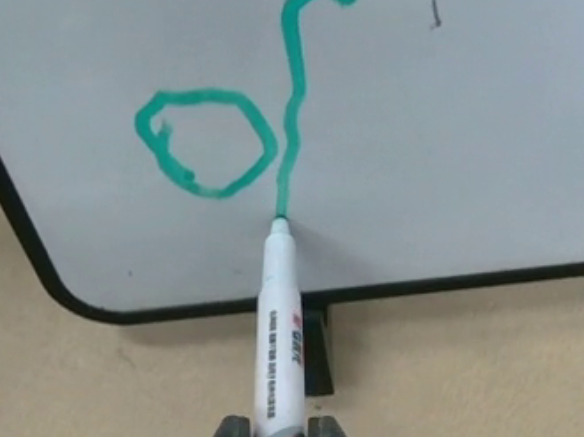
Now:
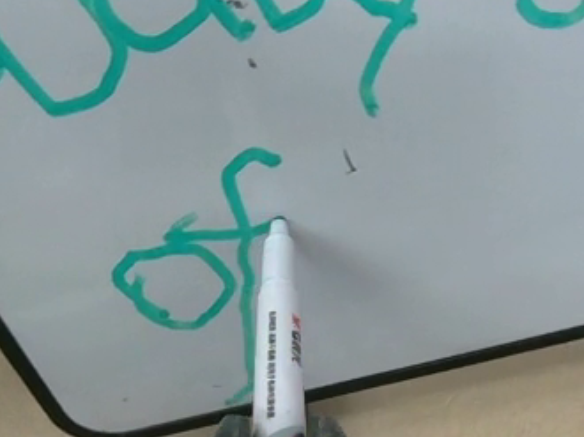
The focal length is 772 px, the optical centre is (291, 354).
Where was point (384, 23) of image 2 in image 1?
out of view
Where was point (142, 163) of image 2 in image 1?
out of view
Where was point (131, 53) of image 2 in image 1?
out of view
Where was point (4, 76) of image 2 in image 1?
out of view
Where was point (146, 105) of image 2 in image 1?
out of view
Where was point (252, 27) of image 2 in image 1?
out of view
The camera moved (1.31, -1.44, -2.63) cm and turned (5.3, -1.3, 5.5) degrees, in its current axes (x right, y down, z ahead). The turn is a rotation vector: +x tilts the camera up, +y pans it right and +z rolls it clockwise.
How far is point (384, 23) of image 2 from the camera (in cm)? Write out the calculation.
In image 1: out of view, so can't triangulate
Depth ≈ 16.8 cm
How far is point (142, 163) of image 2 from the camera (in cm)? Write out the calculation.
In image 1: out of view, so can't triangulate
Depth ≈ 18.6 cm
